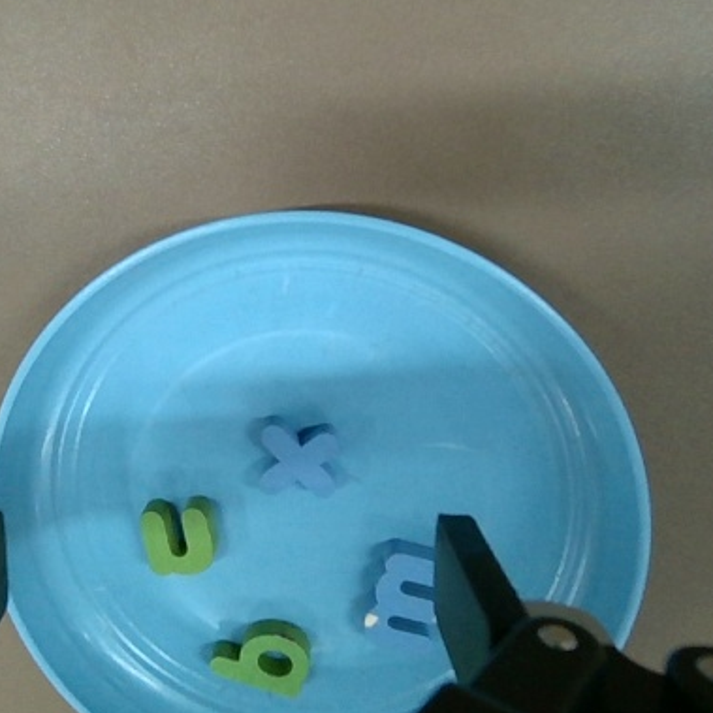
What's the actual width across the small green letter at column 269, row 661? 2.9 centimetres
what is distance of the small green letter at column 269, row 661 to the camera 25.2 centimetres
